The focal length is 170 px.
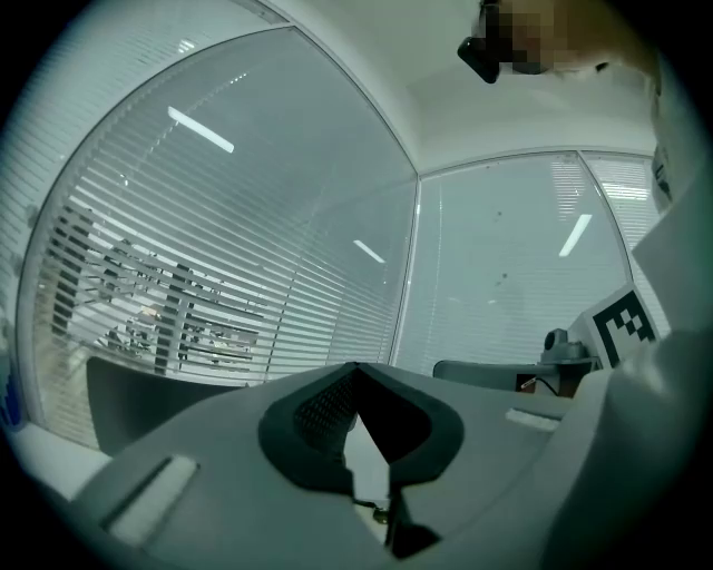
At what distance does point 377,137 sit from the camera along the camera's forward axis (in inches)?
29.59

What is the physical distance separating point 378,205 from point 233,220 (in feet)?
2.020

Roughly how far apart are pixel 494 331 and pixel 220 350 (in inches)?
37.07

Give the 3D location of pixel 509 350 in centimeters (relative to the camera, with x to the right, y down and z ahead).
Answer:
(62.6, 28.0, 52.6)

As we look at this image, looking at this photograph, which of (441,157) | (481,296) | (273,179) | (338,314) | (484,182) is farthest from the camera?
(441,157)

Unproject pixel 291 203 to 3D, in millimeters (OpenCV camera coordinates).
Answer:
(-188, -223, 426)

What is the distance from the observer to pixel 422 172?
112.4cm

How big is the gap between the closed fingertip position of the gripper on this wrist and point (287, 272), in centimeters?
38.2

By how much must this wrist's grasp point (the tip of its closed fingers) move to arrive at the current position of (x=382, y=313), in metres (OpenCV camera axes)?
(0.107, 0.092, 0.666)

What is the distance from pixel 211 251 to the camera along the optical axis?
28.4 cm

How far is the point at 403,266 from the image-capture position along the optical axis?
3.084 feet

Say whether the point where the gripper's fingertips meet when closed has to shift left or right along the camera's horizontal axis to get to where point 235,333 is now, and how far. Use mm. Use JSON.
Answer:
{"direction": "left", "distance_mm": 285}

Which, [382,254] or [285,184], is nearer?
[285,184]

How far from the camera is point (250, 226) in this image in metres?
0.347

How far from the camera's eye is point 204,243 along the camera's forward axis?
273 mm

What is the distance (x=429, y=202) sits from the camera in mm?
1044

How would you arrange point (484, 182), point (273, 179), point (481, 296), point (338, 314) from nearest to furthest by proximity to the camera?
1. point (273, 179)
2. point (338, 314)
3. point (481, 296)
4. point (484, 182)

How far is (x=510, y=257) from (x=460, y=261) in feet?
0.820

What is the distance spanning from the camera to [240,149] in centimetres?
30.0

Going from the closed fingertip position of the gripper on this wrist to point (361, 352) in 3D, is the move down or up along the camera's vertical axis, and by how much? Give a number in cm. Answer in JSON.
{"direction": "down", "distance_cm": 23.7}

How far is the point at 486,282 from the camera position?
0.680 metres

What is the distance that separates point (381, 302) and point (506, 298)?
0.573 m

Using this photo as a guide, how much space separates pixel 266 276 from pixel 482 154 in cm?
151.6

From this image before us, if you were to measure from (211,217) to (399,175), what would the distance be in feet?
3.329

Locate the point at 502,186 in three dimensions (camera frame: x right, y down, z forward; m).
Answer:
(0.857, -0.572, 0.727)

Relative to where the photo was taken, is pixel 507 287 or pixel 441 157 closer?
pixel 507 287

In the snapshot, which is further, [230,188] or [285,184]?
[285,184]
